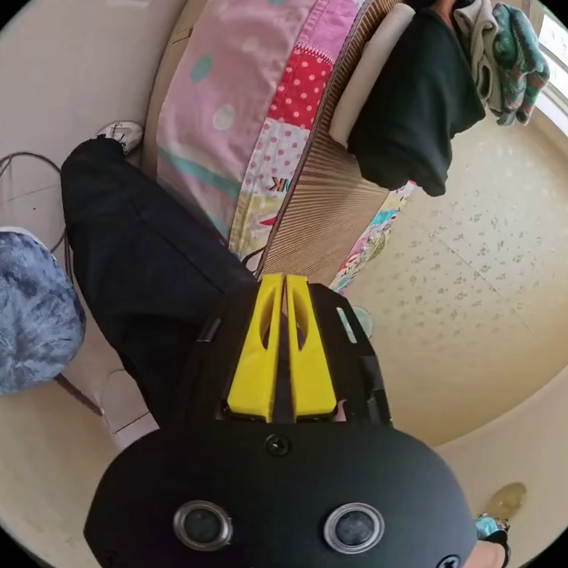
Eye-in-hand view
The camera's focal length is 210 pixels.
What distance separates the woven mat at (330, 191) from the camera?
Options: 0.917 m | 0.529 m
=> 0.529 m
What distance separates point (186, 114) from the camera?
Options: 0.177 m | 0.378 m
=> 0.378 m
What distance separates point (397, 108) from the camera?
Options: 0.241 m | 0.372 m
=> 0.241 m
